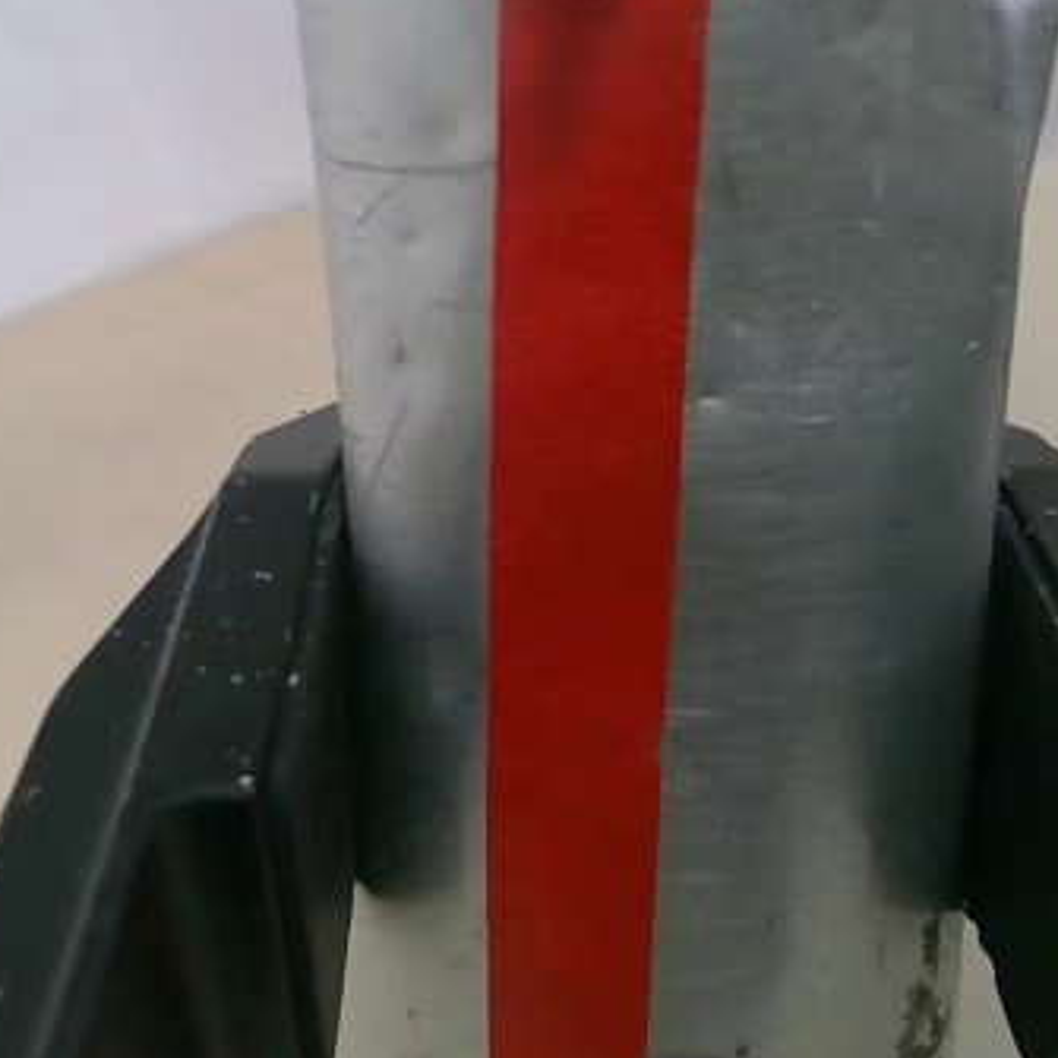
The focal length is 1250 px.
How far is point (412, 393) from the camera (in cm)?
6.5
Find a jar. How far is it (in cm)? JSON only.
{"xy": [671, 393], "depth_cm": 6.0}
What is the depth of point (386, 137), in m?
0.063
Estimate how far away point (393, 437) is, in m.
0.067
